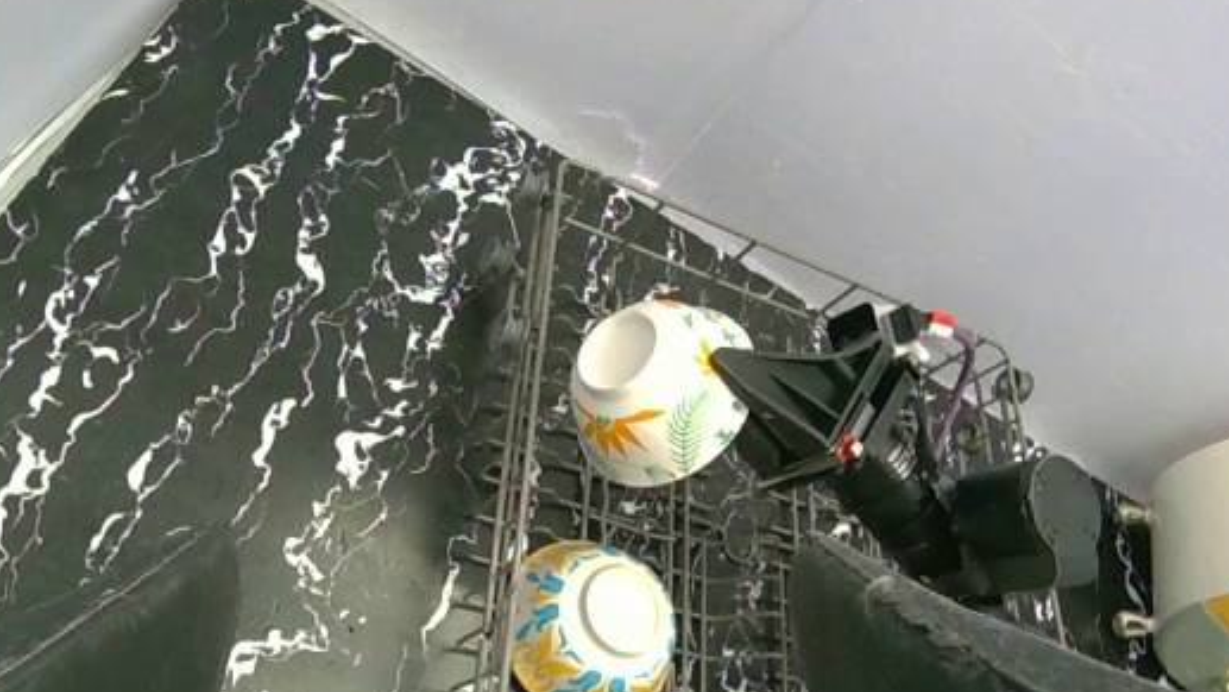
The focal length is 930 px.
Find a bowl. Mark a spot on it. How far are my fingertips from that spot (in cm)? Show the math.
Where the fingertips would meet: pixel (511, 548), depth ≈ 14.9 cm
Bowl: pixel (652, 410), depth ≈ 52.0 cm
Ahead = object depth − fingertip depth = 52.0 − 14.9 = 37.1 cm
Right of the fingertips ≈ 7.4 cm
Down from the fingertips ≈ -3.0 cm
Total distance = √(ahead² + right² + down²) = √(37.1² + 7.4² + (-3.0)²) = 37.9 cm
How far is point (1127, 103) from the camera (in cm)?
65.0
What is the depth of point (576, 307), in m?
0.74
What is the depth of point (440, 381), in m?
0.66
